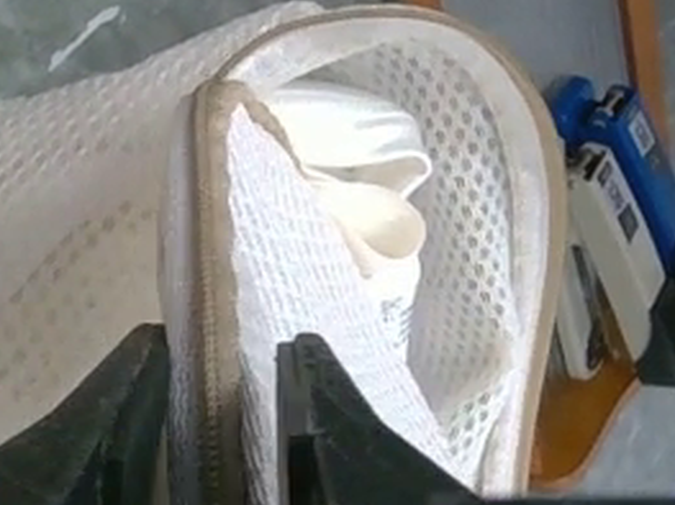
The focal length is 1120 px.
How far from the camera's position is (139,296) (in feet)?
0.695

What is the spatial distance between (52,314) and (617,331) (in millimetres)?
409

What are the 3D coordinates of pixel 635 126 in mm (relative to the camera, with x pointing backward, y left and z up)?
(-519, -136, 58)

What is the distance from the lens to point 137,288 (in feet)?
0.697

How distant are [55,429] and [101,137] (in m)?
0.137

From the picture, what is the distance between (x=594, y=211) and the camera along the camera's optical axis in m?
0.510

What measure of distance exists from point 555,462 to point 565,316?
7.5 cm

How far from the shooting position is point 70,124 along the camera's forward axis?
237 mm

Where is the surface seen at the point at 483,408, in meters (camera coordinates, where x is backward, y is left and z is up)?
(-0.277, -0.035, -0.038)

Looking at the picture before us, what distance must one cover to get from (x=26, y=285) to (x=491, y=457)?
4.86 inches

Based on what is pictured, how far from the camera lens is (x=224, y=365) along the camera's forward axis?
136 millimetres

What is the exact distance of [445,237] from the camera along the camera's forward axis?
0.288 meters

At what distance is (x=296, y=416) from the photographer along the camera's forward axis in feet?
0.362

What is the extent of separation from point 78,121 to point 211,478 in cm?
12.8

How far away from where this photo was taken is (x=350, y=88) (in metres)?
0.261

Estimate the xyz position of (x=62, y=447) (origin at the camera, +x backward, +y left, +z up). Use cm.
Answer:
(-9.6, 2.4, -1.7)

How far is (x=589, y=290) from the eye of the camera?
0.557m
